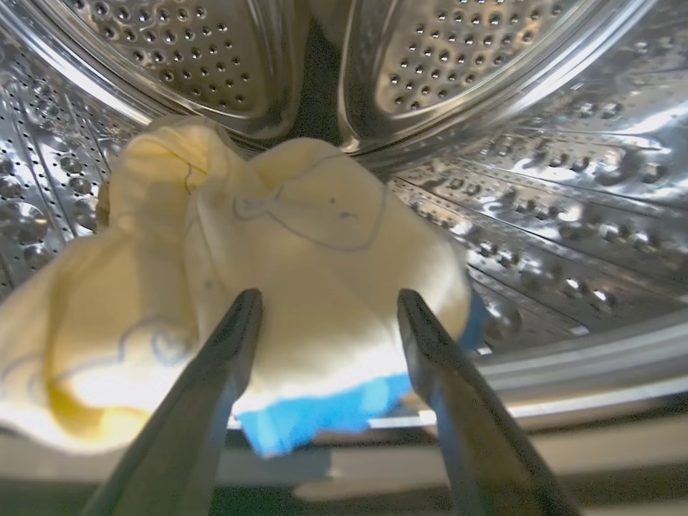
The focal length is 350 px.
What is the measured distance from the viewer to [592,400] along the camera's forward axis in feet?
0.337

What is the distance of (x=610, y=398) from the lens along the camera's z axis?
0.328 ft

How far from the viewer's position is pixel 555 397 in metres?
0.109

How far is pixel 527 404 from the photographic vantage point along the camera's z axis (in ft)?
0.368

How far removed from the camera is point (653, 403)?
93mm

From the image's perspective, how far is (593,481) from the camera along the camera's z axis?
0.095 meters

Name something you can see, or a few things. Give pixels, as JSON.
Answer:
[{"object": "washing machine", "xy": [590, 186]}, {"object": "clothes", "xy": [276, 266]}]
